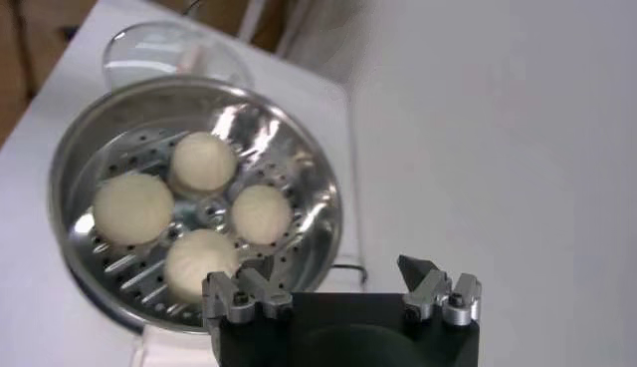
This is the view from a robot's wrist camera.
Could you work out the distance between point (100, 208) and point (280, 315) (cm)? about 26.6 cm
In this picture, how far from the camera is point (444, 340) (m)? about 0.137 m
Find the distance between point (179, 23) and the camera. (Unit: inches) about 29.5 in
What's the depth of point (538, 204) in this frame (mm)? about 375 mm
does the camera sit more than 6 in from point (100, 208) yes
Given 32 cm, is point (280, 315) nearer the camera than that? yes
